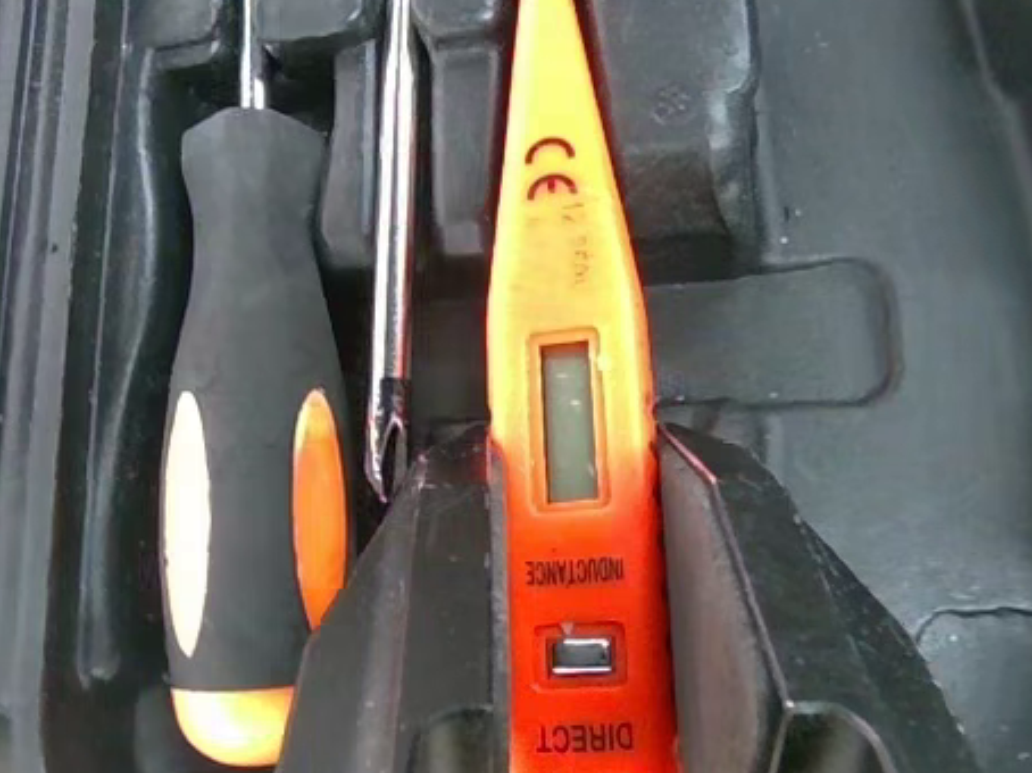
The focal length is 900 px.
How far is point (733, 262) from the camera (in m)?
0.113
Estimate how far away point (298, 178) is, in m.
0.116
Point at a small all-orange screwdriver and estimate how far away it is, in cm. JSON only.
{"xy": [560, 317], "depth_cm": 9.5}
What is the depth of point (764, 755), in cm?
6.1
